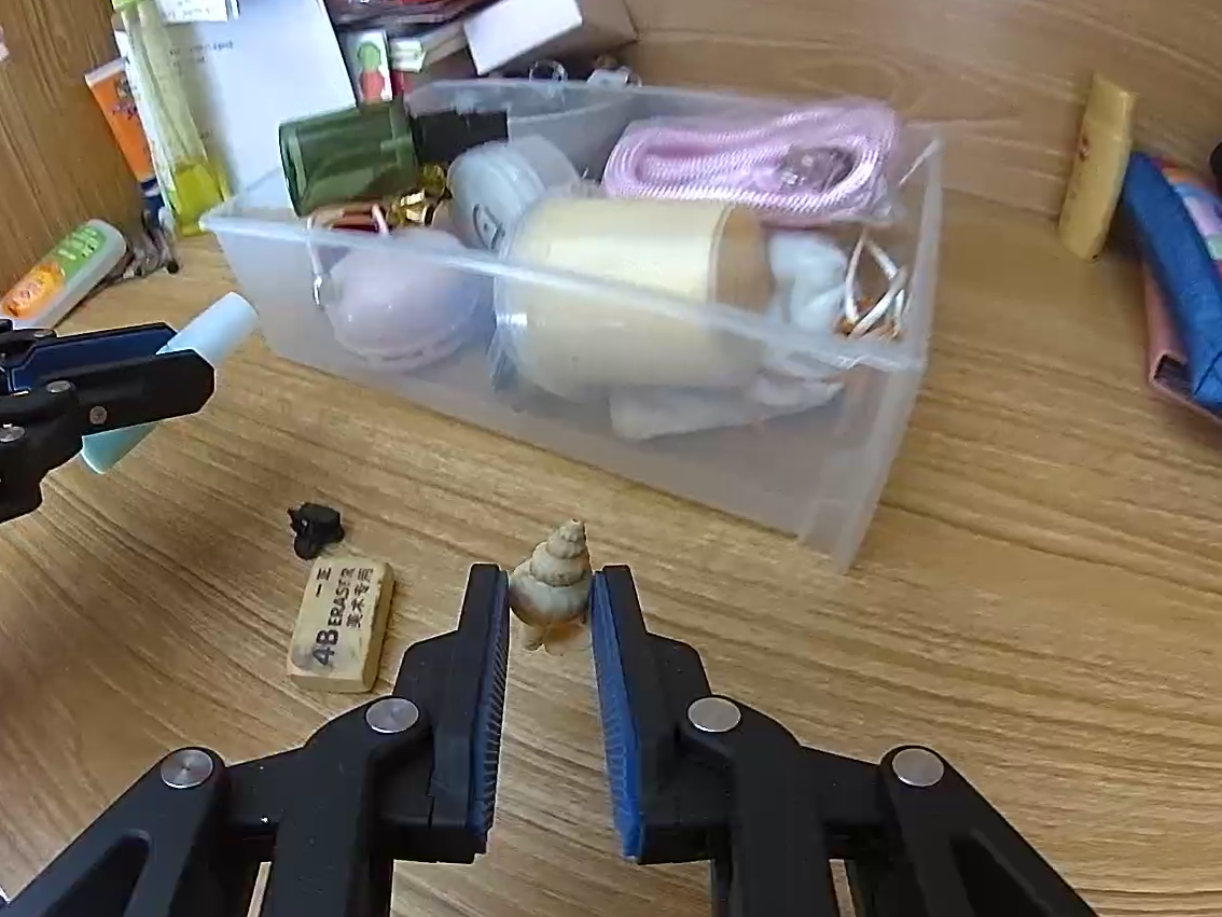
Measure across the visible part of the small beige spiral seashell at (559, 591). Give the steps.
Actual span: about 1.5 cm
Opposite edges: (533, 552), (578, 619)
Span in pixels = sqrt((578 - 533)^2 + (619 - 552)^2) = 81 px
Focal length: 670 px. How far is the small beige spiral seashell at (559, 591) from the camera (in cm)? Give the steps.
Depth = focal length * actual span / span in pixels = 670 * 1.5 / 81 = 12.4 cm
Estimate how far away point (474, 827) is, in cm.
6.1
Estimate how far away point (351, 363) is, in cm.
25.5
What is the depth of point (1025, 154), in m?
0.29
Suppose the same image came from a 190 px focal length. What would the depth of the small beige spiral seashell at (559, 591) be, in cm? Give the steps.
Depth = focal length * actual span / span in pixels = 190 * 1.5 / 81 = 3.5 cm
